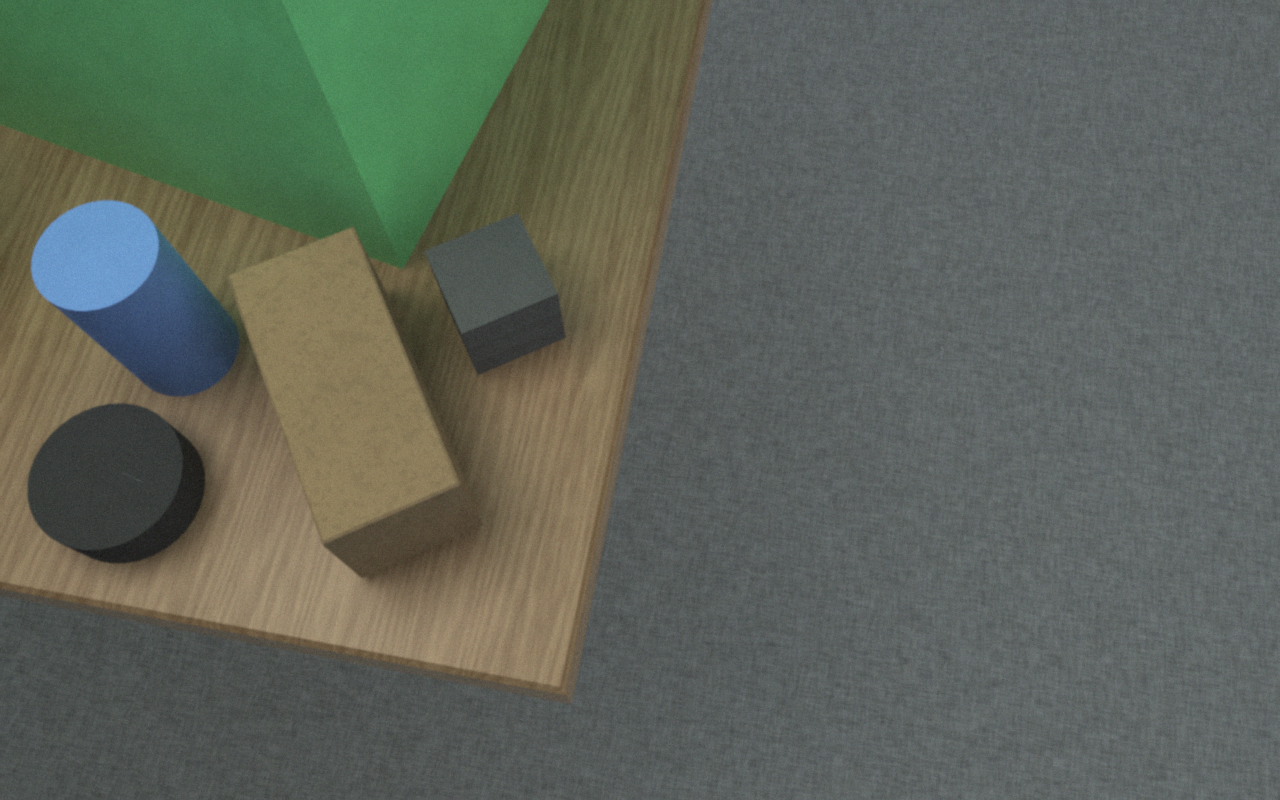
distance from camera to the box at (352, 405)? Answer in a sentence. The distance from the camera to the box at (352, 405) is 31.4 centimetres.
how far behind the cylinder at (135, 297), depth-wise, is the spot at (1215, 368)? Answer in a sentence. The spot at (1215, 368) is more remote from the camera than the cylinder at (135, 297) by 76.1 centimetres.
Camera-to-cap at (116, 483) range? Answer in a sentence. The z-distance from the camera to the cap at (116, 483) is 33.4 centimetres.
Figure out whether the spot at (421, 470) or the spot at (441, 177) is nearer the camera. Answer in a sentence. Between the spot at (421, 470) and the spot at (441, 177), the nearer to the camera turns out to be the spot at (421, 470).
